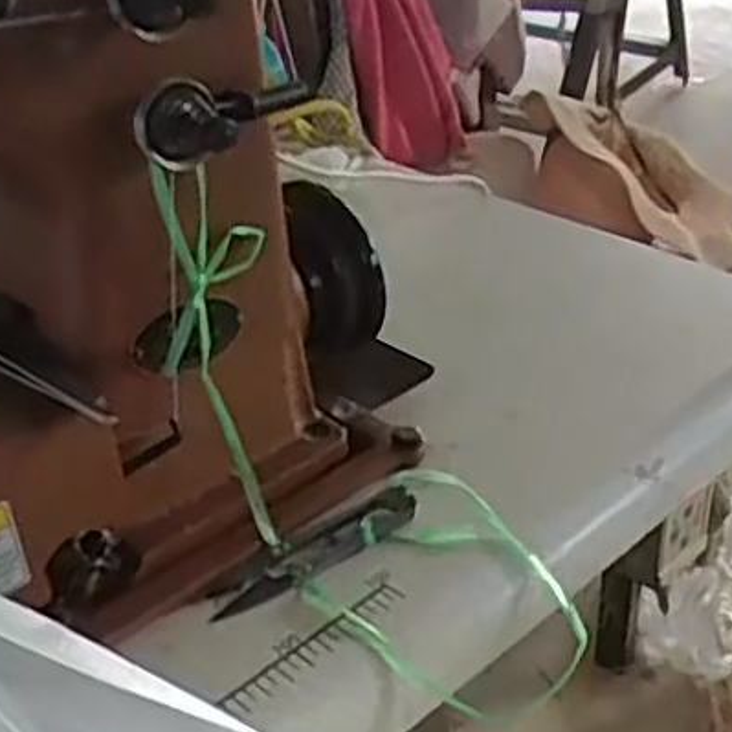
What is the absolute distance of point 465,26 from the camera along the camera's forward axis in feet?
4.258

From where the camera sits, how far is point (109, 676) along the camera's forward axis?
35.3 centimetres

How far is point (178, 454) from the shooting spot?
1.591 ft

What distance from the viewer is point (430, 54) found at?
1225 mm

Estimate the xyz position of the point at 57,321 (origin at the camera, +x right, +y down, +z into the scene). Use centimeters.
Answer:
(-12.3, -1.7, 43.8)

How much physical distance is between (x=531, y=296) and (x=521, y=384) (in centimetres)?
6.0

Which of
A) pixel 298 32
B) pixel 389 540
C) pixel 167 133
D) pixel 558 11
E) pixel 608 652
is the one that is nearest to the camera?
pixel 167 133

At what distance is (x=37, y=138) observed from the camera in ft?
1.314

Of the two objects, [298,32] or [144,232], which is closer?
[144,232]

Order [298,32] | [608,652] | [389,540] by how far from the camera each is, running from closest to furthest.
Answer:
[389,540] → [298,32] → [608,652]

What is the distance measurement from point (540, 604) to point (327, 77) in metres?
0.853

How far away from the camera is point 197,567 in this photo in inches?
18.36

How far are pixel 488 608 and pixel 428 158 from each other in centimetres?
86.9

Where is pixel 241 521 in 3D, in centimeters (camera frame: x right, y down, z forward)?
(-5.5, 6.9, 47.8)

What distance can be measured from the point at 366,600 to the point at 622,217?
89.4cm

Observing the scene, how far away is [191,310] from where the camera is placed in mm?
446

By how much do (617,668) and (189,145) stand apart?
1090 mm

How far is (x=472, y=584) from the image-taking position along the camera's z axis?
45.8cm

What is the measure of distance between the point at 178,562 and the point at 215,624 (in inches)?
1.55

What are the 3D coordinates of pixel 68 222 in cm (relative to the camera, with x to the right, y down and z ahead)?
(-11.3, -5.4, 41.9)

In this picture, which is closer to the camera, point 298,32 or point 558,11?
point 298,32

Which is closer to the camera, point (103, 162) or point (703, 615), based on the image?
point (103, 162)

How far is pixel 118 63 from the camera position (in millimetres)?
395
